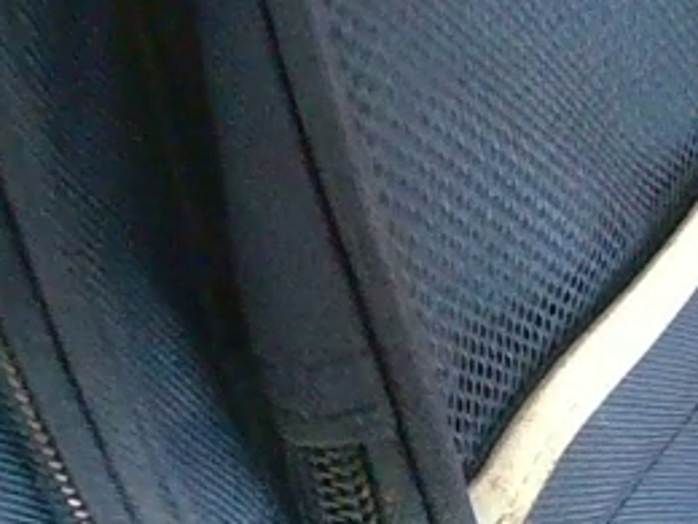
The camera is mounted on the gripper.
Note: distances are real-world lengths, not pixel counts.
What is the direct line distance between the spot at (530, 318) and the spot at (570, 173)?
As the crow flies, the spot at (530, 318) to the spot at (570, 173) is 0.8 inches.

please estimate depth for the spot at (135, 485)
By my estimate, the spot at (135, 485) is 4.3 inches from the camera.

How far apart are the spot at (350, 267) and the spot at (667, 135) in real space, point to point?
The distance separating the spot at (350, 267) and the spot at (667, 135) is roughly 3.1 inches.

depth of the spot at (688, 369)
The depth of the spot at (688, 369) is 6.5 inches.

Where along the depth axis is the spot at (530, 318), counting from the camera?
The spot at (530, 318) sits 5.1 inches from the camera.

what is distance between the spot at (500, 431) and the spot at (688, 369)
A string stretched from the spot at (500, 431) to the spot at (688, 369) would measure 2.1 inches.

